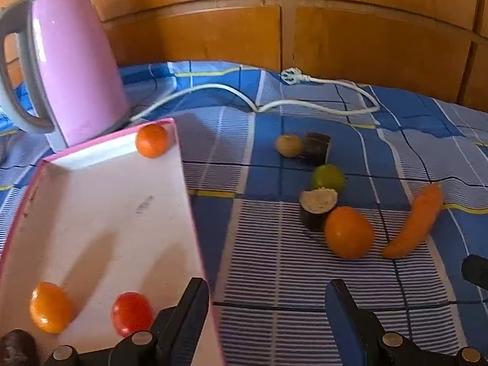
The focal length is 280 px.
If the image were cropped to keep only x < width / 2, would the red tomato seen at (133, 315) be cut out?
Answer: no
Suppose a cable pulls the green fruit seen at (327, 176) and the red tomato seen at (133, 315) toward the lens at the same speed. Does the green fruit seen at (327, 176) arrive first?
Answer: no
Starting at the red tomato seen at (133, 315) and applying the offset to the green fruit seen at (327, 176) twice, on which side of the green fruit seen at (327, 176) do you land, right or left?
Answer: right
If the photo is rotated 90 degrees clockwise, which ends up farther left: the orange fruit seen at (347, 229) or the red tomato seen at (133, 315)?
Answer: the red tomato
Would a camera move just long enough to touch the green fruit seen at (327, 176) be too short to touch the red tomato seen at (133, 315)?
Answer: no
